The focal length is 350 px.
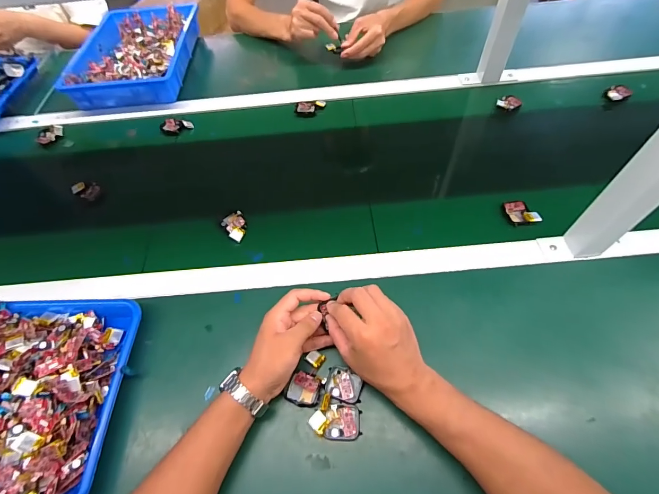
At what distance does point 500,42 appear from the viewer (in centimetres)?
66.2

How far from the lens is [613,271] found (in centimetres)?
48.2

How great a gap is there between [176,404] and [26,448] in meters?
0.150

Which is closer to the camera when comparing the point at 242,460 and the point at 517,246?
the point at 242,460

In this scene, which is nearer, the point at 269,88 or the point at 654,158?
the point at 654,158

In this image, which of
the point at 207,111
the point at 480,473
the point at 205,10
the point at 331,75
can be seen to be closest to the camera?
the point at 480,473

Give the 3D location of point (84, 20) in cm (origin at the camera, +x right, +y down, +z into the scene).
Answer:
(-67.4, -62.2, 95.6)

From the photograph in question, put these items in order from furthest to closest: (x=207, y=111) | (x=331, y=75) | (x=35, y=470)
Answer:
(x=331, y=75) → (x=207, y=111) → (x=35, y=470)

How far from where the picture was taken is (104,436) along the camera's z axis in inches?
15.60

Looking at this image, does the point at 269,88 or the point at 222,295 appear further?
the point at 269,88

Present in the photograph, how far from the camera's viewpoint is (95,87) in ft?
2.328

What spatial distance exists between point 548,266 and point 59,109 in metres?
1.055

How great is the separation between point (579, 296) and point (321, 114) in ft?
1.809

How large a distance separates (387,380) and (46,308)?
483 millimetres

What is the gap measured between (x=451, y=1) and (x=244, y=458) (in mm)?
2706

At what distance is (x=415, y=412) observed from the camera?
0.361m

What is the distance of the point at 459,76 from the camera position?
0.737m

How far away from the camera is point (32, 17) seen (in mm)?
840

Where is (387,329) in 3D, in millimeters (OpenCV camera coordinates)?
(60, 86, 362)

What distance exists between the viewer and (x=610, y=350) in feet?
1.407

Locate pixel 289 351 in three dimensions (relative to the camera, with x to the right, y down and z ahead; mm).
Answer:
(-45, 119, 394)

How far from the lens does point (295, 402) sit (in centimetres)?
42.1

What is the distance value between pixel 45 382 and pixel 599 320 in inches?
26.96
